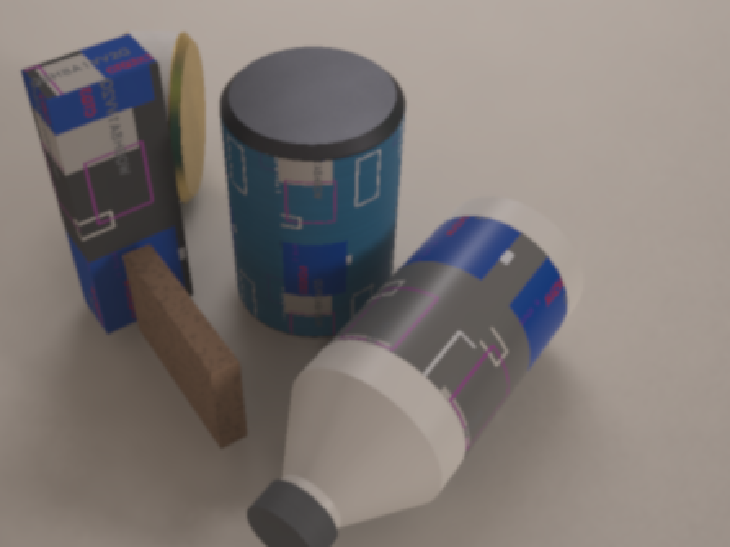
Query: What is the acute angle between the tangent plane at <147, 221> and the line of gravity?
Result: 0°
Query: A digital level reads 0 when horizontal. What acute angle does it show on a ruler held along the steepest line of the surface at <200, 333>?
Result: 0°
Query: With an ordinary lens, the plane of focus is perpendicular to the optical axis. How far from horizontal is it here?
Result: 44°
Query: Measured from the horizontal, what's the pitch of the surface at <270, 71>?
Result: 0°
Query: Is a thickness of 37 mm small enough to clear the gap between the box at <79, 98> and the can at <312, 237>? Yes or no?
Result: No
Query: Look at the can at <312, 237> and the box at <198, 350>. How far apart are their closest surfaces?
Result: 34 mm
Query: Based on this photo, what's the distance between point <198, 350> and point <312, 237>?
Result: 64 mm
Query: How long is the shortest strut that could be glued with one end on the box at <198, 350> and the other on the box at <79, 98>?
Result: 6 mm
